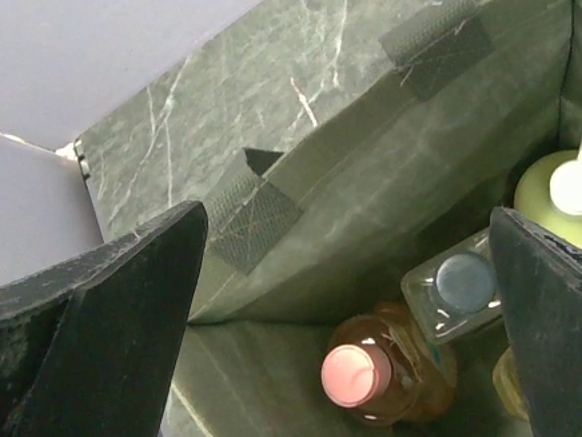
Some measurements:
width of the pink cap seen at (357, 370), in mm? 38
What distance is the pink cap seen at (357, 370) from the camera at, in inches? 10.7
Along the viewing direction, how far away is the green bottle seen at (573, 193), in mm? 297
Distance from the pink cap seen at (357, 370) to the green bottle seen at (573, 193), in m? 0.155
